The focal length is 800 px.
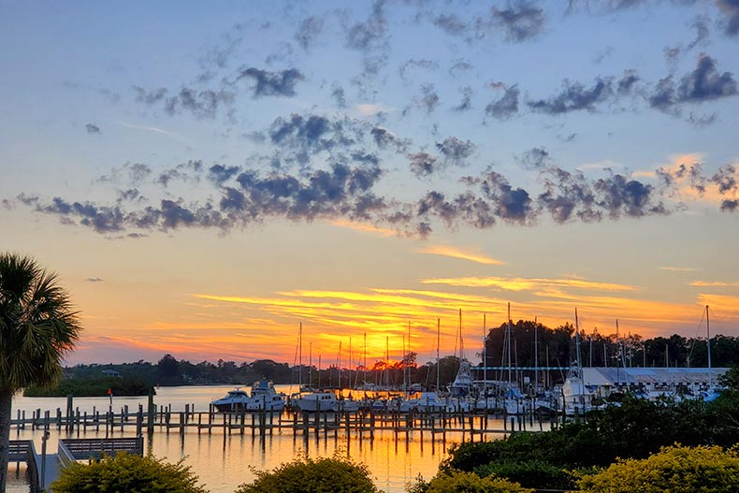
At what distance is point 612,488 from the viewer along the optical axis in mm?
13523

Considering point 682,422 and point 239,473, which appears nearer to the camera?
point 682,422

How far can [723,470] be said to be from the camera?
13195mm

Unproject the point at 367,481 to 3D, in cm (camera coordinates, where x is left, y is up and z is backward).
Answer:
(4, -427, -1458)

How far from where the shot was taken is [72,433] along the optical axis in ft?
256

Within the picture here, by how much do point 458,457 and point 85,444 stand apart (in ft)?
57.9

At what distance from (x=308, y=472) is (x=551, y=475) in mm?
6797

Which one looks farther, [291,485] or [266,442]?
[266,442]

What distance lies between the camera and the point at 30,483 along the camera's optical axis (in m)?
36.9

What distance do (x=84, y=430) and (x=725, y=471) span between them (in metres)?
74.3

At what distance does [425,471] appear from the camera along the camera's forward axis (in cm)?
5353

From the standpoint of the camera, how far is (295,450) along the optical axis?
223ft

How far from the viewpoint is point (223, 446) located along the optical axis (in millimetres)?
68875

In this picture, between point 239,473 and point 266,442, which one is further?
point 266,442

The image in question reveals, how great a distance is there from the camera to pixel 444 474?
609 inches

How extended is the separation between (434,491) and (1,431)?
11.7 metres

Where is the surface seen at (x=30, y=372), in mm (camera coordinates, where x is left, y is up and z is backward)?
(8215, -3059, -19422)

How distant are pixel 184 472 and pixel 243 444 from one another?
2322 inches

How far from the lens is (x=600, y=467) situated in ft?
67.1

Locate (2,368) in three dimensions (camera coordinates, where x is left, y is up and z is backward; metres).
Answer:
(8.67, -2.87, -18.92)

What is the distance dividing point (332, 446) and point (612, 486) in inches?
2336

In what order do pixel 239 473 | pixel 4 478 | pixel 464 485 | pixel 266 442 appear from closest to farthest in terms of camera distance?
pixel 464 485 → pixel 4 478 → pixel 239 473 → pixel 266 442

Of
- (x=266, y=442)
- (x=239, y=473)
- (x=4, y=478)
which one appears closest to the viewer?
(x=4, y=478)
